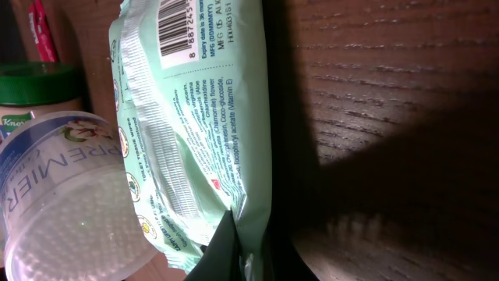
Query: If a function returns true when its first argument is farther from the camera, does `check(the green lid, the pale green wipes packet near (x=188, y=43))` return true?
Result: yes
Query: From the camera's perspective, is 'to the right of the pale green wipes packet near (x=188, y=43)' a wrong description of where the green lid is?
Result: yes
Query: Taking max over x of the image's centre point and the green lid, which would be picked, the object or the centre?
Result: the centre
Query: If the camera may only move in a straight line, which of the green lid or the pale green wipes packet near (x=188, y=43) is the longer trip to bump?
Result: the green lid
